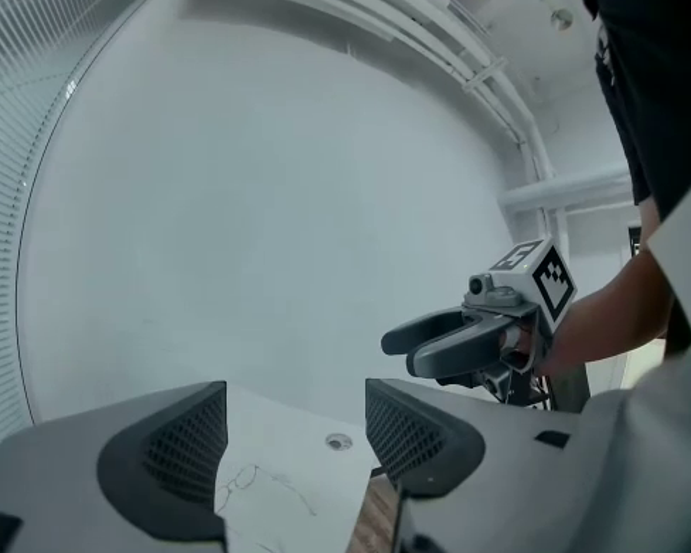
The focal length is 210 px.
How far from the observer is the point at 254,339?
0.785 meters

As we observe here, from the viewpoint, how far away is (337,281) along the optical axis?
973mm

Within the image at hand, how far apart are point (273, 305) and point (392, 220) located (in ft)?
2.496

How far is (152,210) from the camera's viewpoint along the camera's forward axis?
592 mm

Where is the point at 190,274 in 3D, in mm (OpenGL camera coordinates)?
(-579, 8, -673)

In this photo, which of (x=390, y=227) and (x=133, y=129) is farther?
(x=390, y=227)

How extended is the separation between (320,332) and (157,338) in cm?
67.4

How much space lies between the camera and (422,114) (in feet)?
4.443

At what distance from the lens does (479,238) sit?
1.598 meters

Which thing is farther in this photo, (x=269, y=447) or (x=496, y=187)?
(x=496, y=187)

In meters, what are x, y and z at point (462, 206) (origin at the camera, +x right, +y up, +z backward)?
(0.878, 0.513, -1.495)

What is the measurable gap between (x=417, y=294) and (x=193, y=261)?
1127 millimetres

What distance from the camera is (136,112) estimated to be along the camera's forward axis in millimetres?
509

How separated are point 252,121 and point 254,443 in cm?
119.5

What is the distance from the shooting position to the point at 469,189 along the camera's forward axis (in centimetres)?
156.7

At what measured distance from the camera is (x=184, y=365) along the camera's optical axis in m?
0.648

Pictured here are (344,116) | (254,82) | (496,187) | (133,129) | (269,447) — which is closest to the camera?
(269,447)

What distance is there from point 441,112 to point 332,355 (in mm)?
1979

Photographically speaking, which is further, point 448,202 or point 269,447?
point 448,202

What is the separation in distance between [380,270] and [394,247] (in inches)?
6.19

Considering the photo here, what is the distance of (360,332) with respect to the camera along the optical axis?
3.357 feet

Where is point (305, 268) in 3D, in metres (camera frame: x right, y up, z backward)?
(-0.172, 0.034, -0.900)

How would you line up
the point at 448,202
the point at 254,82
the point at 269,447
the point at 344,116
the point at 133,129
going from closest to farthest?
1. the point at 269,447
2. the point at 133,129
3. the point at 254,82
4. the point at 344,116
5. the point at 448,202
